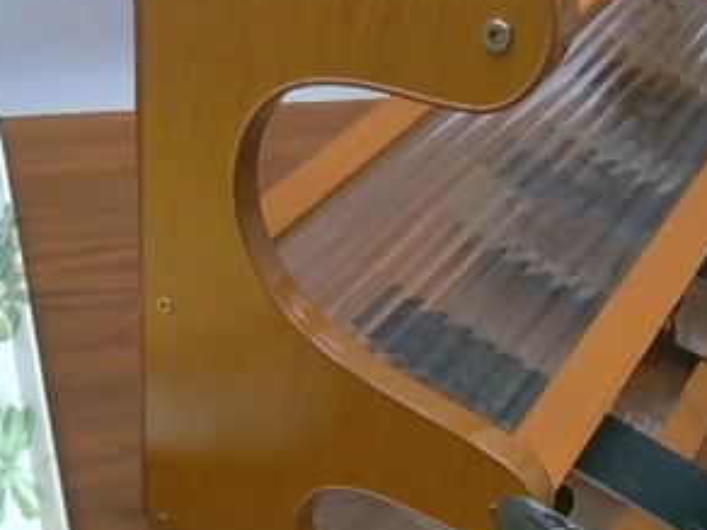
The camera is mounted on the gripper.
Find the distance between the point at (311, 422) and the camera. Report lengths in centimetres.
29.8 cm.
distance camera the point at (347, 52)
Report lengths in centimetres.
21.7 cm.
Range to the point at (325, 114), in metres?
0.672 m.
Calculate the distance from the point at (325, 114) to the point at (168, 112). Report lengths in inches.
16.4 in.
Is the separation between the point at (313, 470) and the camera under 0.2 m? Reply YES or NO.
NO.
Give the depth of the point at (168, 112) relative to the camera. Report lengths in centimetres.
26.0 cm.
